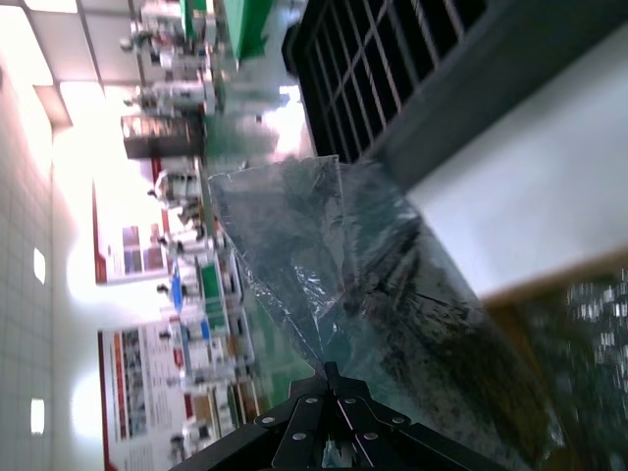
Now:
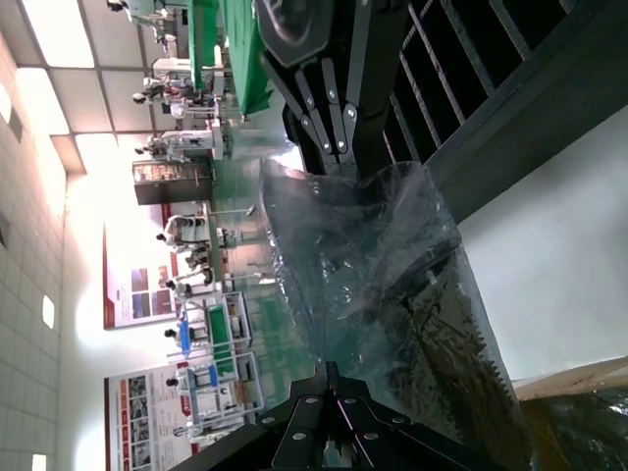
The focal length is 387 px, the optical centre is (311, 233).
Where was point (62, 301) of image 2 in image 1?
[52, 255]
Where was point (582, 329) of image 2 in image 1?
[562, 249]
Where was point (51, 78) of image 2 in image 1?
[31, 22]
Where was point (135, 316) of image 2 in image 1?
[127, 272]
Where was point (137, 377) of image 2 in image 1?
[130, 330]
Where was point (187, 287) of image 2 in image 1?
[179, 244]
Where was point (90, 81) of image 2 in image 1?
[74, 27]
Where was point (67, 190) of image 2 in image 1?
[53, 143]
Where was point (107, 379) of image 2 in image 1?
[101, 332]
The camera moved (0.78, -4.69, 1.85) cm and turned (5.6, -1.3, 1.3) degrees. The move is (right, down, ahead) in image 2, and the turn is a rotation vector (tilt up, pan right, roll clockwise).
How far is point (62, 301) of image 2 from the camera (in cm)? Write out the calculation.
Same point in image 1: (52, 255)
Lens distortion: small
With the camera's turn undone = (52, 255) rotated by (-5.6, 1.3, -1.3) degrees = (63, 298)
Disparity in y = 298 - 301 = -3 px, too small to triangulate
Depth ≈ 663.8 cm
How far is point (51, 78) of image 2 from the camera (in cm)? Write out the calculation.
Same point in image 1: (31, 22)
Lens distortion: small
With the camera's turn undone = (31, 22) rotated by (-5.6, 1.3, -1.3) degrees = (52, 77)
Disparity in x = 52 - 51 = 1 px, too small to triangulate
Depth ≈ 619.6 cm
